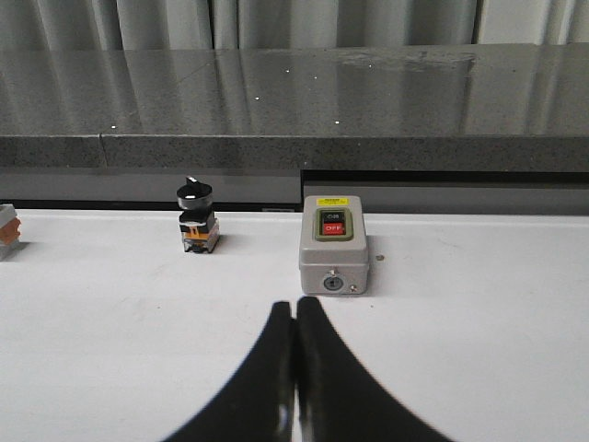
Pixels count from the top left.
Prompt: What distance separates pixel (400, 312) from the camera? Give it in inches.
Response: around 14.7 inches

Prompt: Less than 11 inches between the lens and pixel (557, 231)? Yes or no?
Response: no

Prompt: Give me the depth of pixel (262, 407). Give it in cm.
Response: around 6.8 centimetres

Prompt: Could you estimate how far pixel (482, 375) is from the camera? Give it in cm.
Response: around 31.5 centimetres

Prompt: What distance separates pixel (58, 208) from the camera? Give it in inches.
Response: around 21.9 inches

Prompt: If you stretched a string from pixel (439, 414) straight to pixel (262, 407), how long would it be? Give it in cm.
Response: around 26.1 centimetres

